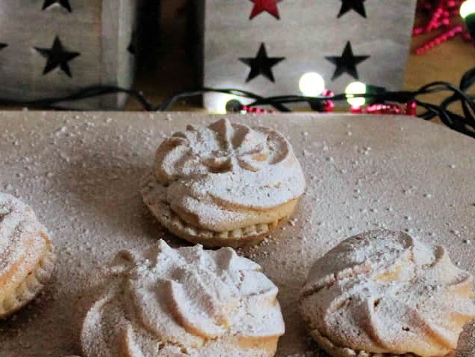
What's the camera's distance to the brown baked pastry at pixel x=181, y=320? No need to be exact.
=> Around 20 inches.
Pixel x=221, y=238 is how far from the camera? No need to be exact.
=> Around 23 inches.
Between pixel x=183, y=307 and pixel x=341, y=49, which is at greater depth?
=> Pixel x=341, y=49.
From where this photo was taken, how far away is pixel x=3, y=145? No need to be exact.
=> Around 25 inches.
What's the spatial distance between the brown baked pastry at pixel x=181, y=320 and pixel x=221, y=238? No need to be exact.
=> Around 3 inches.
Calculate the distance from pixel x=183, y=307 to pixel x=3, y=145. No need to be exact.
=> Around 6 inches.
